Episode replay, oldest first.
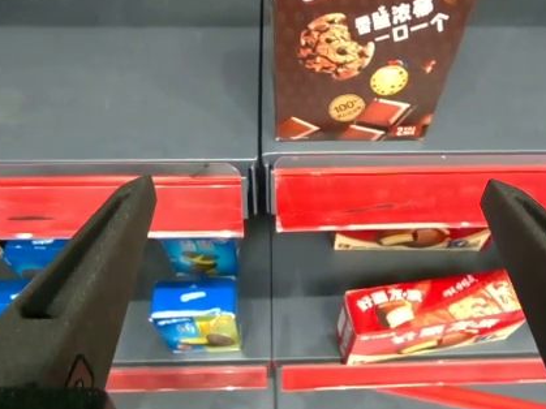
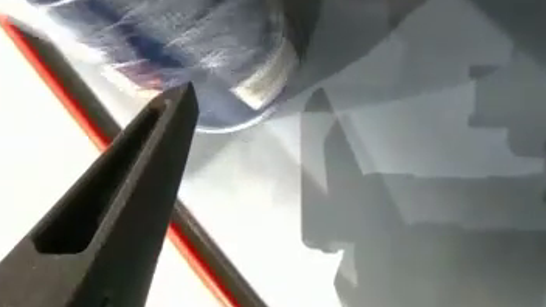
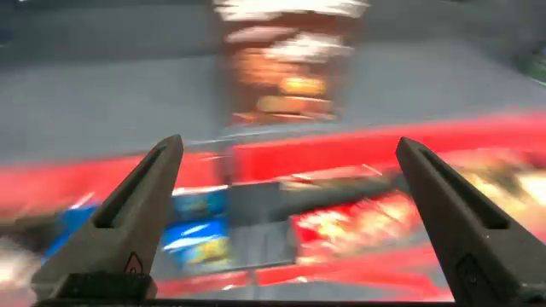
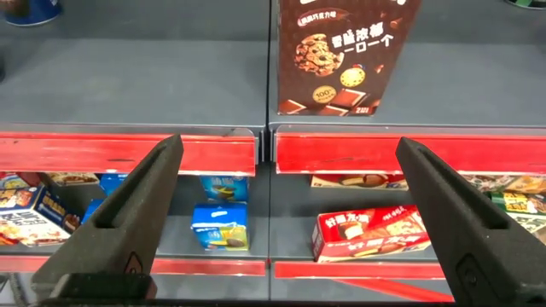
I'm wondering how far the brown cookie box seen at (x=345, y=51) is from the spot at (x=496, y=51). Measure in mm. The distance separating the spot at (x=496, y=51) and the brown cookie box seen at (x=345, y=51) is roughly 232 mm.
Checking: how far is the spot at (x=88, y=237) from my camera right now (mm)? From the look of it, the spot at (x=88, y=237) is 73 mm from the camera.
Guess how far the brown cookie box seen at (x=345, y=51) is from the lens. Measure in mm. The brown cookie box seen at (x=345, y=51) sits 205 mm from the camera.
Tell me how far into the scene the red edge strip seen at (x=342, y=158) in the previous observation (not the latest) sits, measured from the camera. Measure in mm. The estimated depth of the red edge strip seen at (x=342, y=158) in the previous observation (not the latest) from the camera is 273 mm.
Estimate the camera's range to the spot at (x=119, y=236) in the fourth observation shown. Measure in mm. The spot at (x=119, y=236) in the fourth observation shown has a depth from the camera of 74 mm.
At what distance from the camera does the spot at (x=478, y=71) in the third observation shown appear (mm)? The distance from the camera to the spot at (x=478, y=71) in the third observation shown comes out to 312 mm.
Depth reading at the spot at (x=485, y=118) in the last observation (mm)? The camera sees the spot at (x=485, y=118) in the last observation at a depth of 256 mm.
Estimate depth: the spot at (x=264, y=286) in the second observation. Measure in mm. The z-distance from the camera to the spot at (x=264, y=286) in the second observation is 202 mm.
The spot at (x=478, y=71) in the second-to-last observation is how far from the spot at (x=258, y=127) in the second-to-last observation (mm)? The distance from the spot at (x=258, y=127) in the second-to-last observation to the spot at (x=478, y=71) in the second-to-last observation is 258 mm.
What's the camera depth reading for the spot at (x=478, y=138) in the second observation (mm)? The z-distance from the camera to the spot at (x=478, y=138) in the second observation is 193 mm.
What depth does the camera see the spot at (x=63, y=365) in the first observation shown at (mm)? The camera sees the spot at (x=63, y=365) in the first observation shown at a depth of 74 mm.
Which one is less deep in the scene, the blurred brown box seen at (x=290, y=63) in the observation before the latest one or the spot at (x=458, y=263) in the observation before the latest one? Of the two, the blurred brown box seen at (x=290, y=63) in the observation before the latest one and the spot at (x=458, y=263) in the observation before the latest one, the one nearest the camera is the spot at (x=458, y=263) in the observation before the latest one.
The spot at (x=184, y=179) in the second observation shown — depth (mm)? The distance between the lens and the spot at (x=184, y=179) in the second observation shown is 214 mm.
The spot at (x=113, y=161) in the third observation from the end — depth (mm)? Along the camera's viewing axis, the spot at (x=113, y=161) in the third observation from the end is 101 mm out.
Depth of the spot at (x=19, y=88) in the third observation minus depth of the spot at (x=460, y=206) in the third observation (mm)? Behind the spot at (x=460, y=206) in the third observation, at a greater camera distance, sits the spot at (x=19, y=88) in the third observation, by 217 mm.
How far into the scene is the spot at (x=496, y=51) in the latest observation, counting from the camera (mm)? The camera is separated from the spot at (x=496, y=51) in the latest observation by 314 mm.
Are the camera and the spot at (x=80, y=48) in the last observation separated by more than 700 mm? no
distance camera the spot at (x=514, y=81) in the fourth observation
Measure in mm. Seen from the camera, the spot at (x=514, y=81) in the fourth observation lies at a depth of 286 mm.
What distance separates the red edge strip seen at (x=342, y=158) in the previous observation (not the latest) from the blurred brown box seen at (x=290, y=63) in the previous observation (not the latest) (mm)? As the crow flies, the red edge strip seen at (x=342, y=158) in the previous observation (not the latest) to the blurred brown box seen at (x=290, y=63) in the previous observation (not the latest) is 107 mm.
